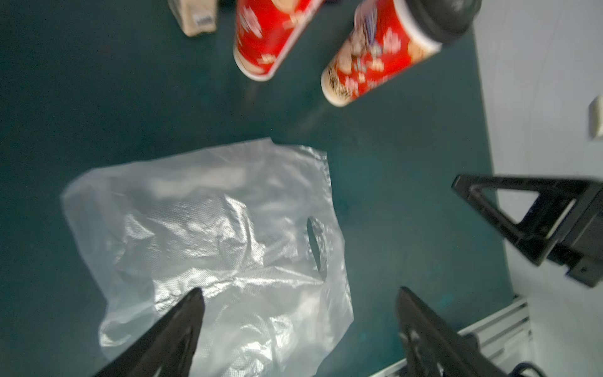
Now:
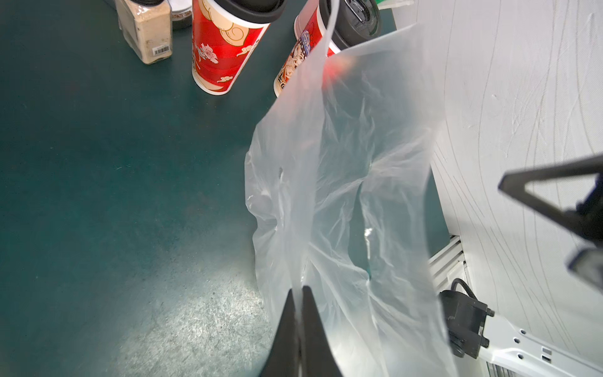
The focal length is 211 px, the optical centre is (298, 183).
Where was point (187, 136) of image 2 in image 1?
[216, 120]
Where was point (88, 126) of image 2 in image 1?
[114, 93]
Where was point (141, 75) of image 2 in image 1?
[179, 46]
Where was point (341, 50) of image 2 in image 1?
[423, 29]
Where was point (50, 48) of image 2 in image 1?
[93, 7]
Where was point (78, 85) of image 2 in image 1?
[112, 49]
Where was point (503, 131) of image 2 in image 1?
out of view
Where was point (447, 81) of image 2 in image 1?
[535, 102]
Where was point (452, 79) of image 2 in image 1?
[543, 101]
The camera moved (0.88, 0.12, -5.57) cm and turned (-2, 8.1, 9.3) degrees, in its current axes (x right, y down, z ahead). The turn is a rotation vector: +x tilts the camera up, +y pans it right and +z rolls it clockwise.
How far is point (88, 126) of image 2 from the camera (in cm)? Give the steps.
Match in image 1: (114, 93)
Lens distortion: small
With the camera's turn undone = (114, 93) rotated by (2, -8.1, -9.3) degrees = (34, 108)
Parallax in x = 34 − 88 = -54 px
Pixels from centre = 34 − 298 = -264 px
Depth = (focal length × move right − pixels from centre × move ahead) ÷ parallax = (211 × 0.88 − (-264) × (-5.57)) ÷ (-54) = (185.68 − 1470.48) ÷ (-54) = -1284.8 ÷ (-54) = 23.8 cm
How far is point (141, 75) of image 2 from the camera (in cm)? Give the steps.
Match in image 1: (179, 46)
Lens distortion: small, but non-square pixels can throw off triangulation
Depth by eye ≈ 27.7 cm
